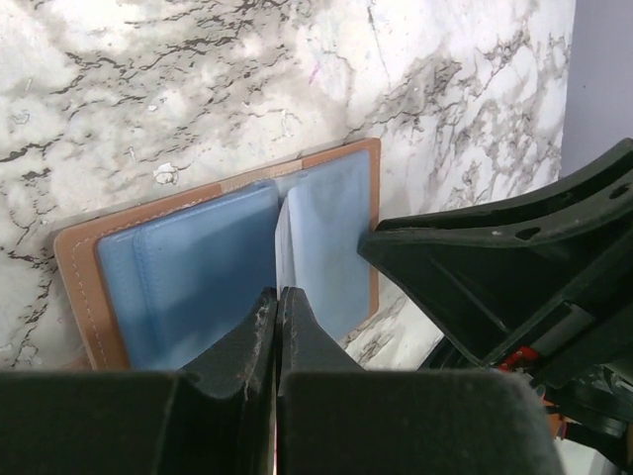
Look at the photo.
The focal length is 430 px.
Query: How far from the camera would you say the point at <579, 239> is?
Result: 15.9 centimetres
Query: Tell me the distance from the camera to the point at <20, 272>.
Result: 11.3 centimetres
Query: What's the length of the vector from the point at <579, 239> to the point at <274, 204>?
Result: 11.5 centimetres
Query: Report the depth value at the point at <162, 19>.
Result: 13.1 centimetres
Query: Less than 8 centimetres between the lens and the point at <274, 204>?
Result: no
